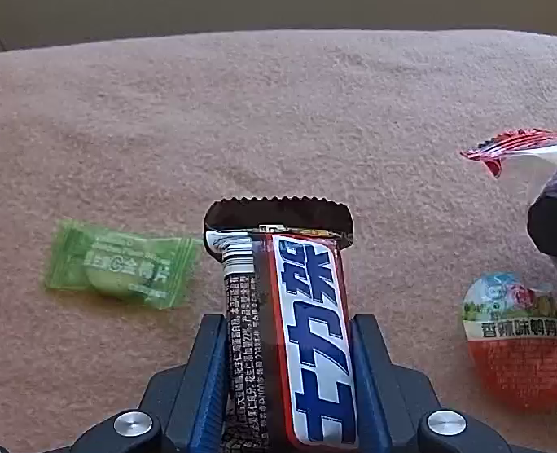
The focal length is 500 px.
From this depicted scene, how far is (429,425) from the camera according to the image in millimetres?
79

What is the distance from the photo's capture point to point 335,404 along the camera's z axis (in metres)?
0.103

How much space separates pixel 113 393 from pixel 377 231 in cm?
10.0

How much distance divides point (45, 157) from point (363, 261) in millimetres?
123

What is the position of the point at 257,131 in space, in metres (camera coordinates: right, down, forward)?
(-0.008, -0.037, 0.194)

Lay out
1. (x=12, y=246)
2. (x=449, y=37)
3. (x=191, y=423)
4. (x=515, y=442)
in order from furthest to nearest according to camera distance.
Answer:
(x=449, y=37) > (x=12, y=246) > (x=515, y=442) > (x=191, y=423)

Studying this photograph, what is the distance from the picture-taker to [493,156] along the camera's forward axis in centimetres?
14.9

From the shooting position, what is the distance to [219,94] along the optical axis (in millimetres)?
205

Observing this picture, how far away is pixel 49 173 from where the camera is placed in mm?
171

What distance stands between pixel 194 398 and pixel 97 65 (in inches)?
6.86

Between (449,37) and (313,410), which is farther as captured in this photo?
(449,37)

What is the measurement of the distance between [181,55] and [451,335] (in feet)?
0.546

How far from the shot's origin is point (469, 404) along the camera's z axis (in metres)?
0.135

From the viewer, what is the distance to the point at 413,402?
8.9 centimetres

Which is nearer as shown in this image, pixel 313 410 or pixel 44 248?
pixel 313 410

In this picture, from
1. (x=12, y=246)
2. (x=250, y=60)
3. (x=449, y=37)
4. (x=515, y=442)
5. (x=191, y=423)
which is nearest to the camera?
(x=191, y=423)

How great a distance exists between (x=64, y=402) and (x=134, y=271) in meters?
0.045

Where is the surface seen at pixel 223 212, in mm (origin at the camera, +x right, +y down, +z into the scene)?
(-15, -4, 140)

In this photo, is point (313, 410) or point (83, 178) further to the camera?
point (83, 178)

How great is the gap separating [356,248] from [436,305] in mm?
32

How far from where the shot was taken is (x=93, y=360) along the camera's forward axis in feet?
0.436

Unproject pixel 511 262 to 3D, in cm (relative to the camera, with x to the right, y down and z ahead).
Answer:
(8.4, 1.4, 16.7)

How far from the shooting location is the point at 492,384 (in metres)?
0.134
